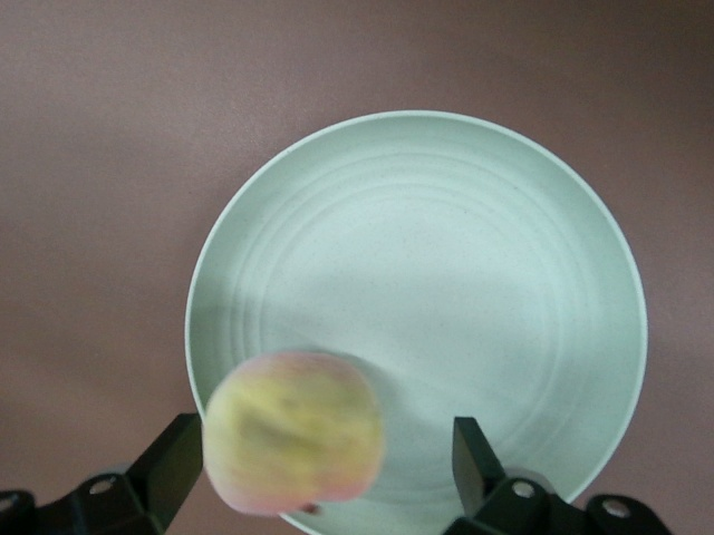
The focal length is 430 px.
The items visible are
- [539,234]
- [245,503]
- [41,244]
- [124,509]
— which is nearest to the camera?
[124,509]

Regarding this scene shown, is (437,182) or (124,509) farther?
(437,182)

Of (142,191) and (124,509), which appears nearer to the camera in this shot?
(124,509)

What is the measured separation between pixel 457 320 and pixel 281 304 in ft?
0.318

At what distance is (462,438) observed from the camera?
132 millimetres

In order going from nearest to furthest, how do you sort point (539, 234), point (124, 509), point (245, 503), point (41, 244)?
point (124, 509) < point (245, 503) < point (539, 234) < point (41, 244)

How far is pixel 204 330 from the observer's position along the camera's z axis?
0.225m

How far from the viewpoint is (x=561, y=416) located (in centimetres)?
22.9

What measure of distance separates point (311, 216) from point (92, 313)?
14.3 centimetres

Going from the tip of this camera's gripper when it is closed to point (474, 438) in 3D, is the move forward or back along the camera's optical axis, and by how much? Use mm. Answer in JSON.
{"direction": "back", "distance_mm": 34}

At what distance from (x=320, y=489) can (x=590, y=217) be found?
0.182m

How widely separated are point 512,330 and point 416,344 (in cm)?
5.3

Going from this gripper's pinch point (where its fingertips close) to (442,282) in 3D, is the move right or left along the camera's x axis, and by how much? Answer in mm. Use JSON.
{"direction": "right", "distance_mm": 56}

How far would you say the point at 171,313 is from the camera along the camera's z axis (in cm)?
24.8

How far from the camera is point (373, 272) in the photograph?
236 millimetres

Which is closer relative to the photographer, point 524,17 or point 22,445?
point 524,17

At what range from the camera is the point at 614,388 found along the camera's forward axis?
8.59 inches

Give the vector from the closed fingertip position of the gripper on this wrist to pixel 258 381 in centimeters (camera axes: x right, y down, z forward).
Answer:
(-3.7, -0.7, 3.8)

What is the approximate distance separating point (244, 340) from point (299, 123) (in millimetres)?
122

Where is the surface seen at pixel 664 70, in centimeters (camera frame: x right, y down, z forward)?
(15.9, -10.4, 22.4)

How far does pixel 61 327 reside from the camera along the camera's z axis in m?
0.252

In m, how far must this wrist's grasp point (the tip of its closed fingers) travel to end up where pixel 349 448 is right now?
0.044

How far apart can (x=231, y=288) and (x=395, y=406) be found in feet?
0.364

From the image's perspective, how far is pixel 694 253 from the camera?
0.759 feet

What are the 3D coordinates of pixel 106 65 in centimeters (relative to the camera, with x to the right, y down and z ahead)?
(-14.0, -11.3, 23.7)

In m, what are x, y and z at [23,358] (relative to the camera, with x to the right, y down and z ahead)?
(-0.200, 0.053, 0.255)

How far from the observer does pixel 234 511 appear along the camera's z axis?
0.259 metres
